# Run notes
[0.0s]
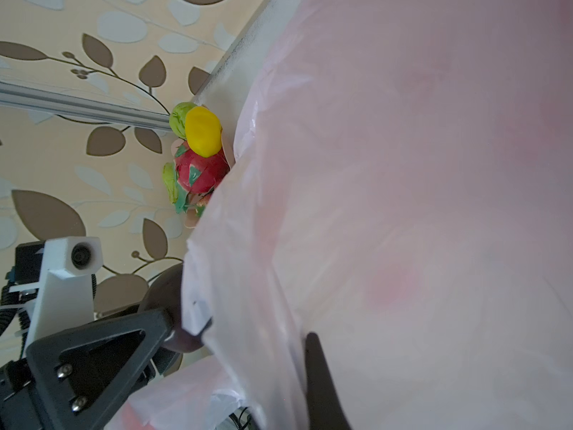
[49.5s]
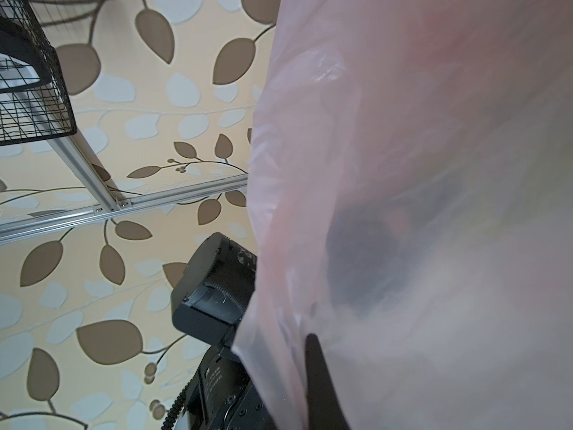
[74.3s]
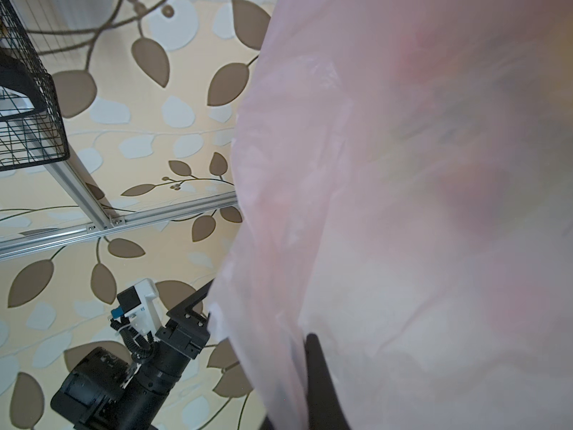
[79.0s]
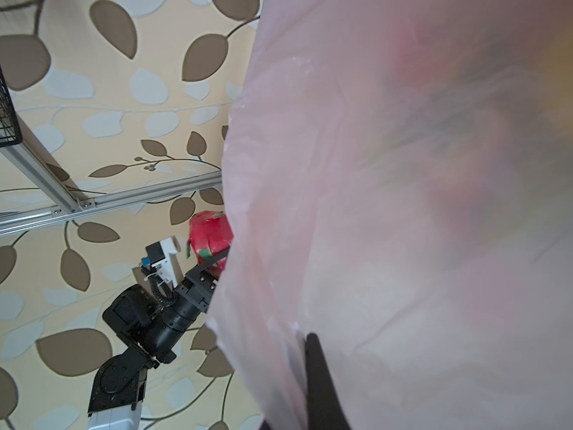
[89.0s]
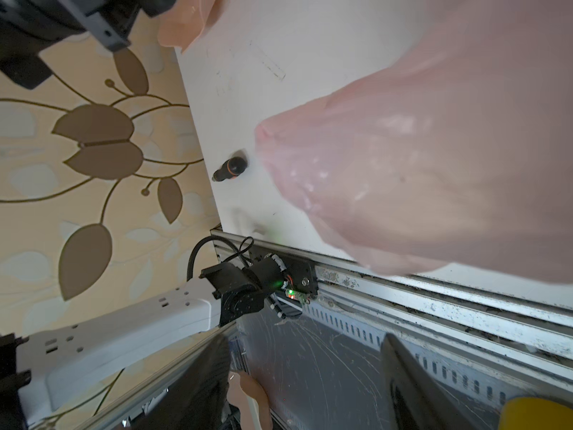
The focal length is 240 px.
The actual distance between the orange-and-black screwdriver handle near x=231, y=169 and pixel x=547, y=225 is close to 432 millimetres.
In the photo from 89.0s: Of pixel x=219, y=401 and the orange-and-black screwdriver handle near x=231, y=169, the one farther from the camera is the orange-and-black screwdriver handle near x=231, y=169.
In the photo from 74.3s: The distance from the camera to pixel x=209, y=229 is 843 millimetres.
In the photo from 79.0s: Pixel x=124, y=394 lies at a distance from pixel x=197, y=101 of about 521 millimetres.
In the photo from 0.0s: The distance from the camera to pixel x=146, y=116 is 707 millimetres.
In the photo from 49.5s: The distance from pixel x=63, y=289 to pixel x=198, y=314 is 697 millimetres.
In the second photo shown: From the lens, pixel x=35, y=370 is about 597 millimetres away.
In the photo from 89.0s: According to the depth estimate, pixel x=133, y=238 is 599 millimetres from the camera.
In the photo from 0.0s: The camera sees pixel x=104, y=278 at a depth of 610 millimetres.
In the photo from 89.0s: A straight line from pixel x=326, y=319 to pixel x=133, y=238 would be 485 millimetres long.
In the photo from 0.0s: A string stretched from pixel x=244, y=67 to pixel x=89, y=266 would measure 407 millimetres.
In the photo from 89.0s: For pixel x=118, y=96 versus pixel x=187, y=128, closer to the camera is pixel x=118, y=96.
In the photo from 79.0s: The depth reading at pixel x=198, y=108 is 565 millimetres.
